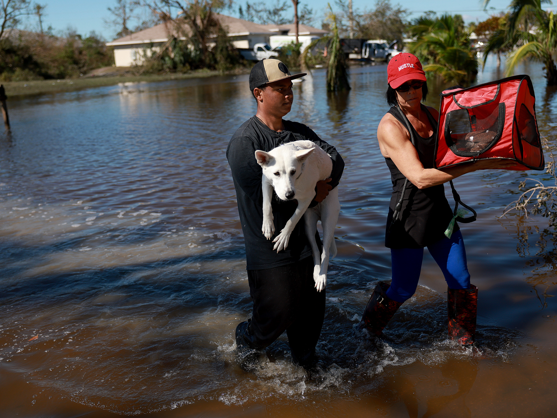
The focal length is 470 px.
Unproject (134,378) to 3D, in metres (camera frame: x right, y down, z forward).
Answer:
(-1.20, 1.41, 3.95)

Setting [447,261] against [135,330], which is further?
[135,330]

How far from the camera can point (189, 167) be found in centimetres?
1155

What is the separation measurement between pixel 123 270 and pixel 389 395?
3931 millimetres

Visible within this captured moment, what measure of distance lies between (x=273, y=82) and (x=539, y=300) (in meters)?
3.43

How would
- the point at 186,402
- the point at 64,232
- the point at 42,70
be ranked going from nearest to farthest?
1. the point at 186,402
2. the point at 64,232
3. the point at 42,70

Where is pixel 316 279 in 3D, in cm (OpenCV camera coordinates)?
(27, 50, 330)

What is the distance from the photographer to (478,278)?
200 inches

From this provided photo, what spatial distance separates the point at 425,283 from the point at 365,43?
5141 cm

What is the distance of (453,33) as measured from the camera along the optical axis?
21.2 m

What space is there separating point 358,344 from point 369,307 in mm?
388

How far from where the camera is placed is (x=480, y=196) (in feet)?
24.8

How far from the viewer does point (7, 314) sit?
201 inches

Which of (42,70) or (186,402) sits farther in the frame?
(42,70)

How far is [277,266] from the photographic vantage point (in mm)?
3241

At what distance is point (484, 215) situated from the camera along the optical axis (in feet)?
22.0

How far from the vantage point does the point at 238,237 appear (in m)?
7.07

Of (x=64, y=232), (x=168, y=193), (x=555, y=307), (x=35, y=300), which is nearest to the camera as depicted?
(x=555, y=307)

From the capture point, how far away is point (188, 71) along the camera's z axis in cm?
5083

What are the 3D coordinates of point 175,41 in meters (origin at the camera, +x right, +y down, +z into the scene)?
(-11.22, -18.18, 51.46)

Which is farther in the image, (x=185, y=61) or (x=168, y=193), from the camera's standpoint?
(x=185, y=61)

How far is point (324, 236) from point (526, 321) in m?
2.23

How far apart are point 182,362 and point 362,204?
15.0 ft
